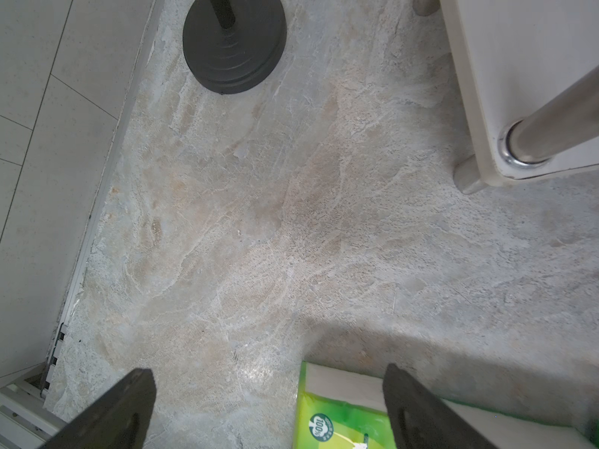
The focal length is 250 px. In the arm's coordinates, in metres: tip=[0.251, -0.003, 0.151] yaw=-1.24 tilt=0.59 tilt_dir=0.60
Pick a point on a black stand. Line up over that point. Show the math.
Black stand: at (233, 38)
Going straight down, the gripper lands at: (298, 307)
Error right in the picture ≈ -0.058 m
Error up in the picture ≈ 0.248 m
Picture right, in the arm's axes = (cos(yaw), sin(yaw)) = (cos(-1.24), sin(-1.24)) = (0.325, -0.946)
Picture up, in the arm's axes = (-sin(yaw), cos(yaw)) = (0.946, 0.325)
Move = error right × picture right + error up × picture up = -0.058 × (0.325, -0.946) + 0.248 × (0.946, 0.325) = (0.216, 0.135) m
Target = tip + move = (0.251, -0.003) + (0.216, 0.135) = (0.467, 0.132) m
Length of the move = √(0.216² + 0.135²) = 0.255 m
Lined up already (within 0.02 m)? 0.255 ≥ 0.02, so no
